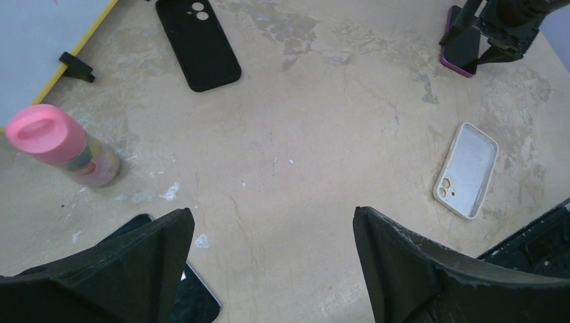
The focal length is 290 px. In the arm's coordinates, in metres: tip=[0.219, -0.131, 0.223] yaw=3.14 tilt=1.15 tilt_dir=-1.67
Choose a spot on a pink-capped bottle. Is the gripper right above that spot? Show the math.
Pink-capped bottle: at (44, 132)
Going straight down, the gripper lands at: (243, 238)
Offset right in the picture ≈ -0.163 m
Offset up in the picture ≈ 0.067 m
Picture right, in the arm's axes = (cos(yaw), sin(yaw)) = (cos(3.14), sin(3.14)) = (-1.000, 0.002)
Picture up, in the arm's axes = (-sin(yaw), cos(yaw)) = (-0.002, -1.000)
Move = offset right · picture right + offset up · picture up = -0.163 · (-1.000, 0.002) + 0.067 · (-0.002, -1.000) = (0.163, -0.067) m
New position = tip + move = (0.219, -0.131) + (0.163, -0.067) = (0.382, -0.198) m
Distance to move = √(0.163² + (-0.067)²) = 0.176 m
Lined up (within 0.02 m)? 0.176 ≥ 0.02, so no
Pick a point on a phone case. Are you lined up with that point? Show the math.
Phone case: at (462, 184)
Going straight down, the gripper lands at: (243, 238)
Offset right in the picture ≈ 0.328 m
Offset up in the picture ≈ 0.084 m
Picture right, in the arm's axes = (cos(yaw), sin(yaw)) = (cos(3.14), sin(3.14)) = (-1.000, 0.002)
Picture up, in the arm's axes = (-sin(yaw), cos(yaw)) = (-0.002, -1.000)
Move = offset right · picture right + offset up · picture up = 0.328 · (-1.000, 0.002) + 0.084 · (-0.002, -1.000) = (-0.328, -0.083) m
New position = tip + move = (0.219, -0.131) + (-0.328, -0.083) = (-0.109, -0.214) m
Distance to move = √((-0.328)² + (-0.083)²) = 0.338 m
Lined up (within 0.02 m)? 0.338 ≥ 0.02, so no
